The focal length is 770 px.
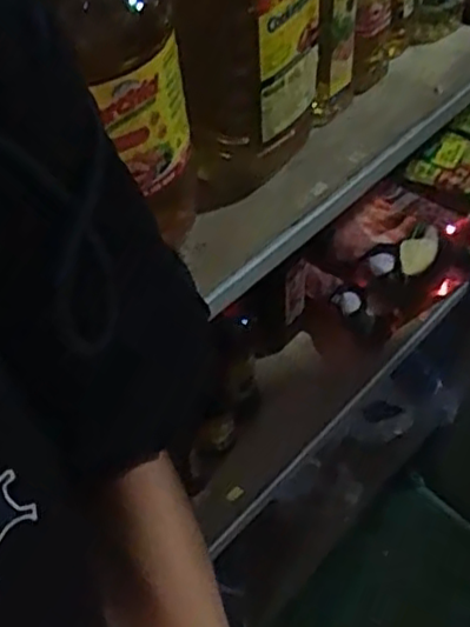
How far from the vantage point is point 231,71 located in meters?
0.686

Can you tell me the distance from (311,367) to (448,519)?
57.5 cm

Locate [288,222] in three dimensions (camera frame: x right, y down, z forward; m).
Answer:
(0.053, -0.091, 0.772)

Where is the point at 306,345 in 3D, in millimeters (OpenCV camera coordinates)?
(109, 47, 1184)

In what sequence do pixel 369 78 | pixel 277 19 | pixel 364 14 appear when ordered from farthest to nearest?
1. pixel 369 78
2. pixel 364 14
3. pixel 277 19

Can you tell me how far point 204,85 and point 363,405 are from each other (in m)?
0.973

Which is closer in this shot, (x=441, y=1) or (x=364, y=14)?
(x=364, y=14)

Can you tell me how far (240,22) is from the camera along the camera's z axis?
648 millimetres

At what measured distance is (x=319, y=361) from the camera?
46.40 inches

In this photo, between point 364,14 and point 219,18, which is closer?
point 219,18

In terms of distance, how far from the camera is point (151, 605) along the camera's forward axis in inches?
12.89

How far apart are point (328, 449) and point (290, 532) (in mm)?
226

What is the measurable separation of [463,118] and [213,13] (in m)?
0.836

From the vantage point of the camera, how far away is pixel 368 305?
116.7 cm

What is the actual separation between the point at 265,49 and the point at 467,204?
703 mm

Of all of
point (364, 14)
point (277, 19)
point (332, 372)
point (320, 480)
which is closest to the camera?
point (277, 19)

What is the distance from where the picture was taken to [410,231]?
121.2 cm

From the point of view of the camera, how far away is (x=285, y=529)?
54.30 inches

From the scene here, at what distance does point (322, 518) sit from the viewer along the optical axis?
54.66 inches

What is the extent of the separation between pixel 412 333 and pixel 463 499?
51.2cm

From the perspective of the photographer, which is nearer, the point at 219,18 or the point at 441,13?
the point at 219,18

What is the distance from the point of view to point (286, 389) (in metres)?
1.204

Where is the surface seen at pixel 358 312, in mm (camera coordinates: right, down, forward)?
(186, -3, 1176)
